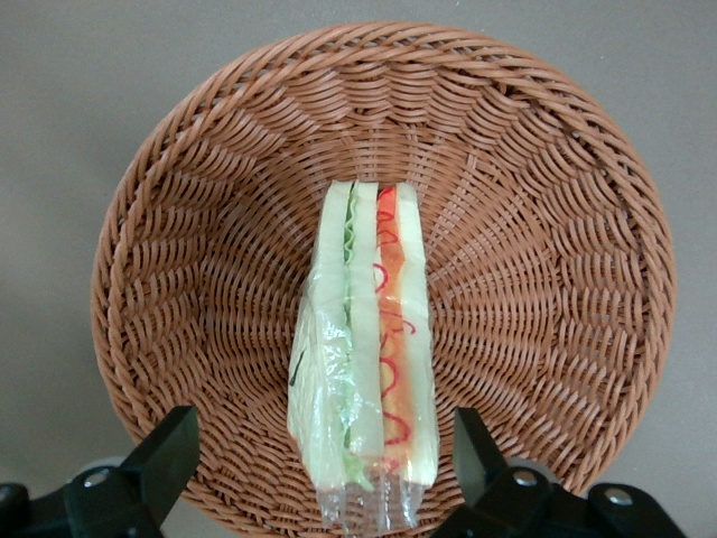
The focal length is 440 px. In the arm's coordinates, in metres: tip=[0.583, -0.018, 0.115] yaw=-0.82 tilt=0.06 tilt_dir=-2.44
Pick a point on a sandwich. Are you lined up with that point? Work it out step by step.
Sandwich: pixel (364, 360)
Going straight down, the gripper lands at: (329, 414)
Offset right in the image: about 0.014 m
Offset up in the image: about 0.017 m
Image right, in the arm's axes = (cos(yaw), sin(yaw)) = (cos(-0.82), sin(-0.82)) = (0.682, -0.731)
Image up, in the arm's axes = (-sin(yaw), cos(yaw)) = (0.731, 0.682)
Move = offset right * image right + offset up * image up = 0.014 * (0.682, -0.731) + 0.017 * (0.731, 0.682) = (0.022, 0.001) m
New position = tip + move = (0.583, -0.018) + (0.022, 0.001) = (0.605, -0.017) m
Length of the move = sqrt(0.022^2 + 0.001^2) = 0.022 m
Lined up (within 0.02 m)? 0.022 >= 0.02, so no
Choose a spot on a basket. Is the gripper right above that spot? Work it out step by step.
Basket: pixel (202, 223)
Going straight down, the gripper lands at: (329, 414)
Offset right in the image: about -0.076 m
Offset up in the image: about 0.062 m
Image right, in the arm's axes = (cos(yaw), sin(yaw)) = (cos(-0.82), sin(-0.82)) = (0.682, -0.731)
Image up, in the arm's axes = (-sin(yaw), cos(yaw)) = (0.731, 0.682)
Move = offset right * image right + offset up * image up = -0.076 * (0.682, -0.731) + 0.062 * (0.731, 0.682) = (-0.007, 0.098) m
New position = tip + move = (0.583, -0.018) + (-0.007, 0.098) = (0.576, 0.080) m
Length of the move = sqrt((-0.007)^2 + 0.098^2) = 0.098 m
Lined up (within 0.02 m)? 0.098 >= 0.02, so no
